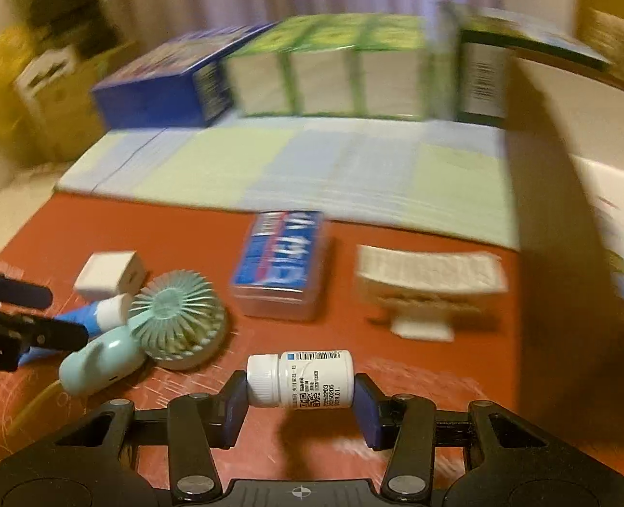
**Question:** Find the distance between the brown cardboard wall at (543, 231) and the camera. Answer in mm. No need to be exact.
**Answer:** About 188 mm.

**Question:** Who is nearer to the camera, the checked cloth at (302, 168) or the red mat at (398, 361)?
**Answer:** The red mat is the nearer one.

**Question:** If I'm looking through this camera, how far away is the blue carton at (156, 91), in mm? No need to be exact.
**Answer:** 439 mm, roughly.

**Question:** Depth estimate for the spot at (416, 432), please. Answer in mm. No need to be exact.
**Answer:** The camera is 73 mm from the spot at (416, 432).

